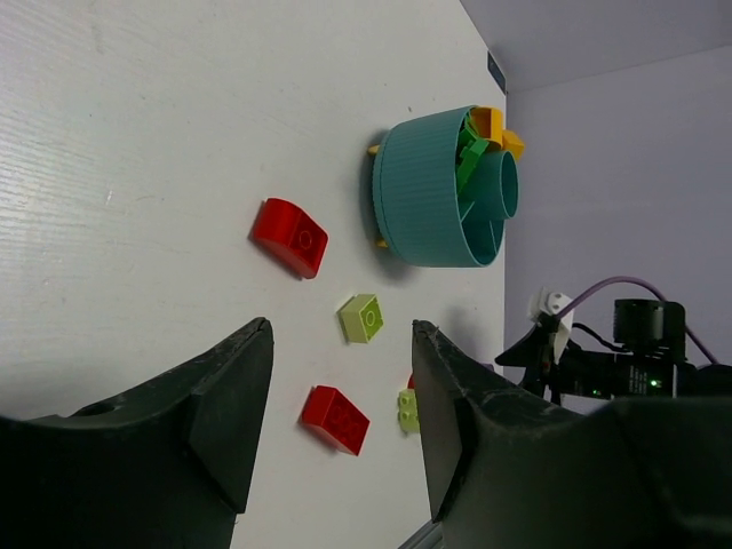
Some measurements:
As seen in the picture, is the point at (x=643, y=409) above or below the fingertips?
below
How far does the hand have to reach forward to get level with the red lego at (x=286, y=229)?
5.4 inches
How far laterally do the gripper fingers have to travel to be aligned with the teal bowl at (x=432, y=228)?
right by 2.7 inches
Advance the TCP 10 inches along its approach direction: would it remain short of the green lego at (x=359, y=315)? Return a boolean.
false
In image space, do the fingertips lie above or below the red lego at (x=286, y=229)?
below
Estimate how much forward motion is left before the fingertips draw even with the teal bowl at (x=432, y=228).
7.7 inches
